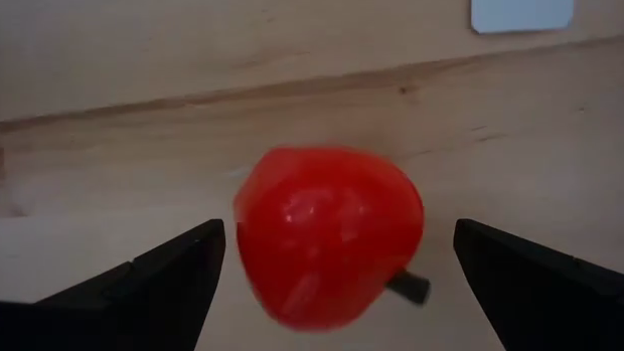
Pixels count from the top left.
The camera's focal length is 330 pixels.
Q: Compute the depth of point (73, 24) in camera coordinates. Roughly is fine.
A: ~15 centimeters
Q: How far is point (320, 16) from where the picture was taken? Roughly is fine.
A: ~13 centimeters
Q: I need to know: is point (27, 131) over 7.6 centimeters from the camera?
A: yes
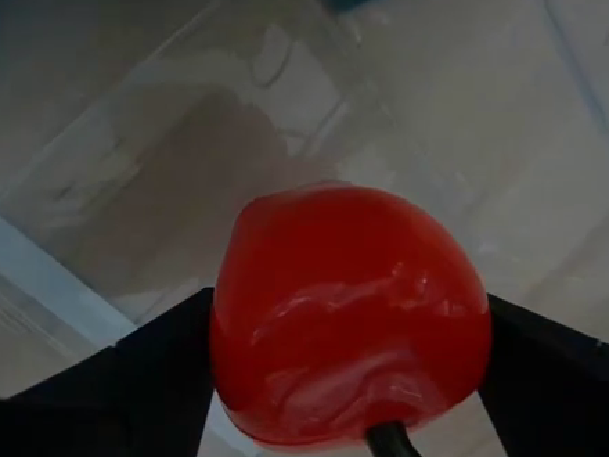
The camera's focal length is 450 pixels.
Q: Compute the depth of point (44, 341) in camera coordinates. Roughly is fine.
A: ~13 centimeters
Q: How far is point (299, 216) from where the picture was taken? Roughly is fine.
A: ~9 centimeters
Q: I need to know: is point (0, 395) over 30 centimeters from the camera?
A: no
